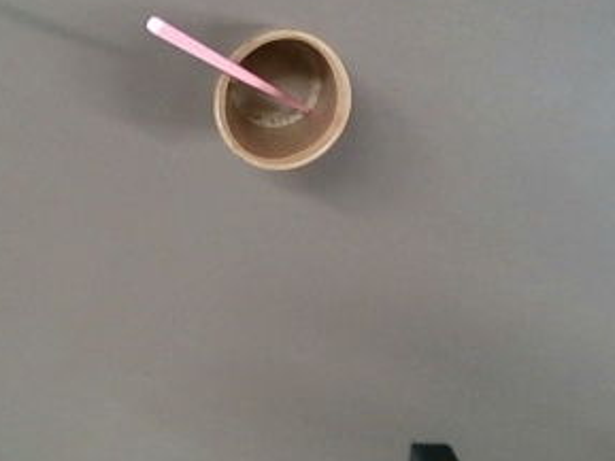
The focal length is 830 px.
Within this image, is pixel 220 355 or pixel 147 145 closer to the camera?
pixel 147 145

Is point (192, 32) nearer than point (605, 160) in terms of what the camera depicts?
Yes

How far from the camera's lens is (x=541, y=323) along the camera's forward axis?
0.67m

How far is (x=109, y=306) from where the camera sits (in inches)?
25.13

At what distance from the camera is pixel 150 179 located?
0.61 metres

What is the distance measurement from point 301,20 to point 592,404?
38.3 cm

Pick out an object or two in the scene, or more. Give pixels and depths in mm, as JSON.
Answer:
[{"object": "pink chopstick", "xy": [224, 64], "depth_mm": 454}]

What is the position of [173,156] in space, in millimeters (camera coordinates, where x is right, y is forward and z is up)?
(-101, 608, 56)

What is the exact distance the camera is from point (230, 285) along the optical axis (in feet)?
2.10

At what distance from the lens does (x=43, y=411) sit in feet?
2.16

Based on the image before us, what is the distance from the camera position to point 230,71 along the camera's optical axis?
1.525 ft

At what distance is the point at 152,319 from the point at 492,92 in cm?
31.0

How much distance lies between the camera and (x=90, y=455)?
0.67 m

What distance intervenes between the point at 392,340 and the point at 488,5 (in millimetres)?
265

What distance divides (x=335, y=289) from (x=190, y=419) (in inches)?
6.24

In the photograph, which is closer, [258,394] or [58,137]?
[58,137]

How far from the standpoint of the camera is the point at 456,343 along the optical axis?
66.6 centimetres

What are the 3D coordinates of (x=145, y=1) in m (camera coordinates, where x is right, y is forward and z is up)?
(-0.116, 0.575, 0.166)
